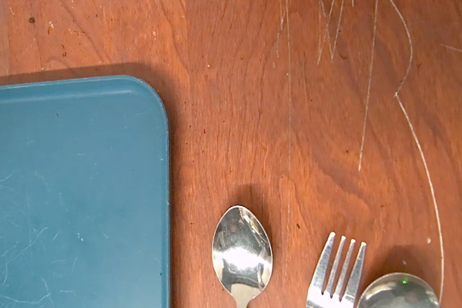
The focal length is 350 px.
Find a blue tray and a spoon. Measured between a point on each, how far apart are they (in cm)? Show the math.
Blue tray: at (13, 181), depth ~ 25.9 cm
Spoon: at (241, 244), depth ~ 19.5 cm
Offset across the image ~ 16.5 cm
Depth offset = 25.9 - 19.5 = 6.4 cm
Straight-line distance = sqrt(offset across the image**2 + depth offset**2) = sqrt(16.5**2 + 6.4**2) = 17.7 cm
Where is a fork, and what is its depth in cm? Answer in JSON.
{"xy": [330, 302], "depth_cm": 18.7}
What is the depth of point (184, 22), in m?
0.230
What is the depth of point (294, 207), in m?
0.199
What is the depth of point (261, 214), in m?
0.205
